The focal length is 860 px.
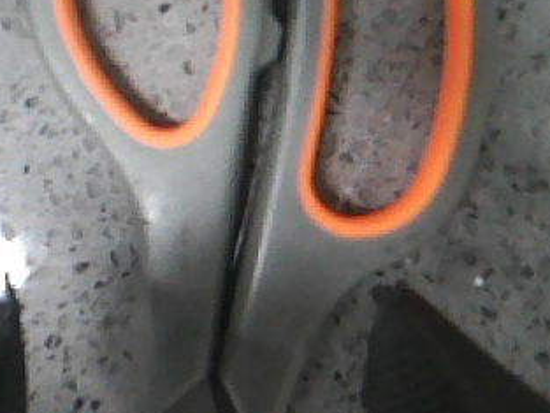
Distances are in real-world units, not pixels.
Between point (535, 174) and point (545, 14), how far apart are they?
28 mm

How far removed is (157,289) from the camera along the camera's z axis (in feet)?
0.46

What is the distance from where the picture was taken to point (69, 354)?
149 millimetres

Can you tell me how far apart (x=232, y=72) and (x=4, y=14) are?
0.04m

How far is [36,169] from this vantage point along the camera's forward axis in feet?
0.48

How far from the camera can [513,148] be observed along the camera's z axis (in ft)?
0.51

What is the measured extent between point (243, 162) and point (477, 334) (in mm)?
52

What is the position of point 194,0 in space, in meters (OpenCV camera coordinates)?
(-0.014, -0.035, 0.146)

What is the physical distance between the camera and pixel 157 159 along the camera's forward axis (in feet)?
0.45

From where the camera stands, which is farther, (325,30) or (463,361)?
(325,30)

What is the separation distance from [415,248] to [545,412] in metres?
0.06

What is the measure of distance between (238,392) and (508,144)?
0.06 metres

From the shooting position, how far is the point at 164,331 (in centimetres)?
14.1

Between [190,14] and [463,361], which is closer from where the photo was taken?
[463,361]

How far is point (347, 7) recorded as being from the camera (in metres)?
0.15

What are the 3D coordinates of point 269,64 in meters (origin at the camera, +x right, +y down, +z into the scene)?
(-0.001, -0.023, 0.141)

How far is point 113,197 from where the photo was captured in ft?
0.48

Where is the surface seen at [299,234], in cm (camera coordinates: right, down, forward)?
(0.4, 0.4, 14.0)

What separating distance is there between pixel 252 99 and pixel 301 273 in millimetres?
29

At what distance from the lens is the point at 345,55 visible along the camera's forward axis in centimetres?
14.9
